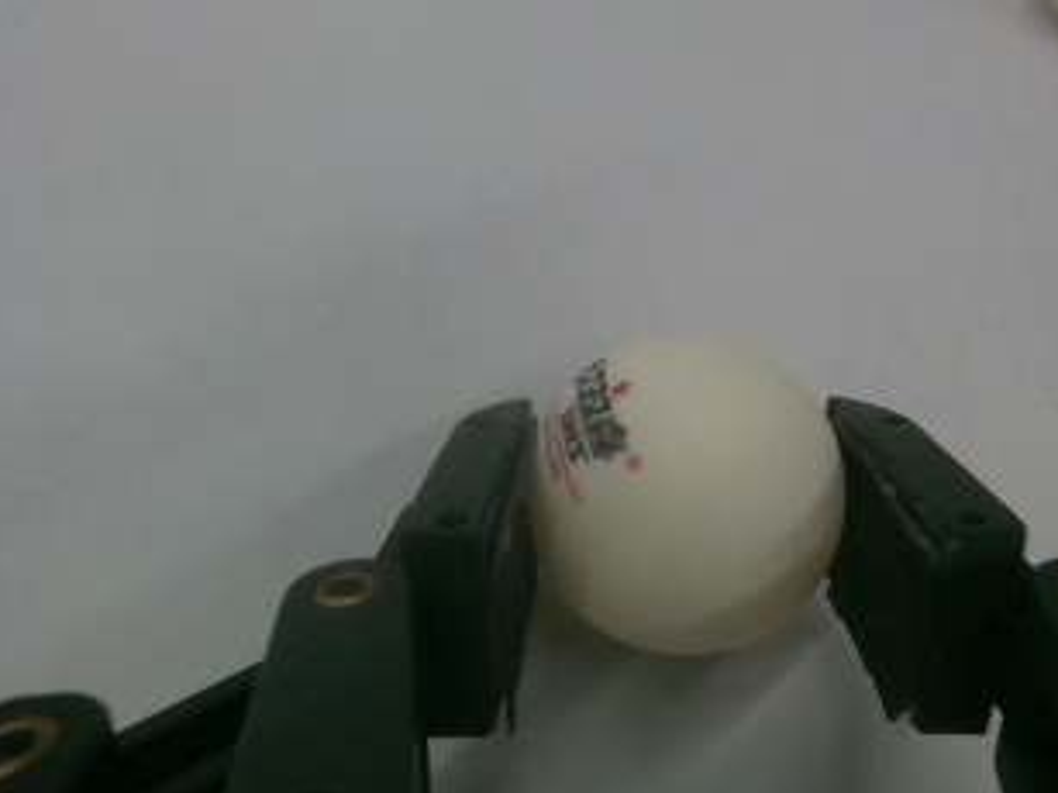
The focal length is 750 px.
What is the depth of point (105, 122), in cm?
14.8
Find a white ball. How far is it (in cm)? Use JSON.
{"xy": [684, 467], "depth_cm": 7.4}
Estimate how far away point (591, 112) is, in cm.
16.7
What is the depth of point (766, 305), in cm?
14.3
